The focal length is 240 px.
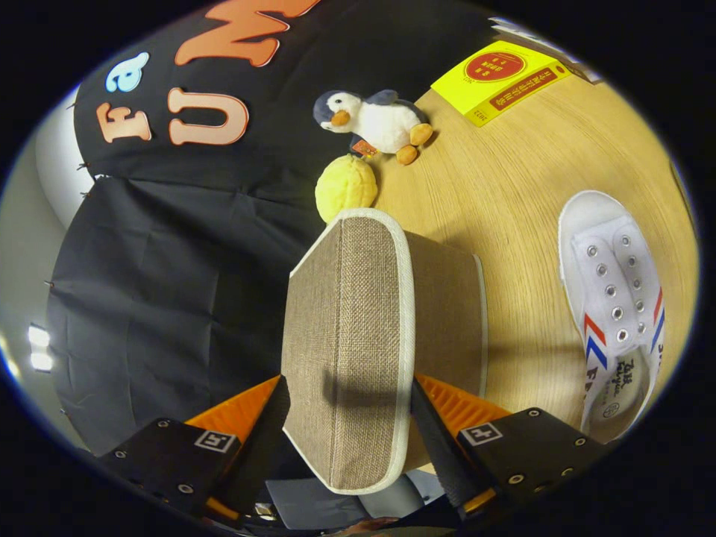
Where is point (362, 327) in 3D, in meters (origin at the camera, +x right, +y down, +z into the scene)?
(0.003, 0.042, 0.149)

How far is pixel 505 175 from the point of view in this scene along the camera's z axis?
24.7 cm

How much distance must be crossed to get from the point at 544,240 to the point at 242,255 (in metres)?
1.048

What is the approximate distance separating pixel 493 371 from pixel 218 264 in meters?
1.027

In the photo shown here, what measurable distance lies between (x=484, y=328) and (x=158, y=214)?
1.261 metres

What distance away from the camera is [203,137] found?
61.9 centimetres

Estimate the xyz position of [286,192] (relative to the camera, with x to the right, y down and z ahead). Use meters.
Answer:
(-0.296, -0.374, 0.959)

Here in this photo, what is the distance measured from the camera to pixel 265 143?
0.712 m

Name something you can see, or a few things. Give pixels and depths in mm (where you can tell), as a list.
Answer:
- yellow plush ball (347, 186): 458 mm
- yellow book (500, 79)
- stuffed penguin (376, 123): 359 mm
- white sneaker (614, 306)
- wooden table (513, 195): 238 mm

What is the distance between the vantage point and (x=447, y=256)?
228mm

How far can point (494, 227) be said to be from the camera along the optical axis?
25.9 centimetres

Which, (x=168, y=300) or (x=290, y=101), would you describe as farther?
(x=168, y=300)

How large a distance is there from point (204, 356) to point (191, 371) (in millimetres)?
100

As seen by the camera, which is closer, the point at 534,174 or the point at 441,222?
the point at 534,174

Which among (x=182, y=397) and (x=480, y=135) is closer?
(x=480, y=135)

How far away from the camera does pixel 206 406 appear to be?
67.3 cm

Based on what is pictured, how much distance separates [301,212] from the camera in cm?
102.2

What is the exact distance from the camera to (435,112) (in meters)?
0.373
